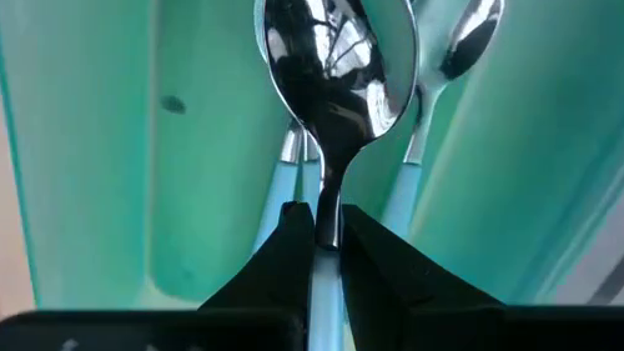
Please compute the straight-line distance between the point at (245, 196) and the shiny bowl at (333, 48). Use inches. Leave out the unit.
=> 3.7
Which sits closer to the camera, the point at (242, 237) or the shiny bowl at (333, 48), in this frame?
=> shiny bowl at (333, 48)
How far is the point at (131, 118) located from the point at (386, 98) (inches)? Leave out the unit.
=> 4.1
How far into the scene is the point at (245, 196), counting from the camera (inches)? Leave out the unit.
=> 6.7
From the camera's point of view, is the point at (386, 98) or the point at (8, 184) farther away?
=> point at (8, 184)
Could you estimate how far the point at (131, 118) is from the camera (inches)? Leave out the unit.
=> 6.0
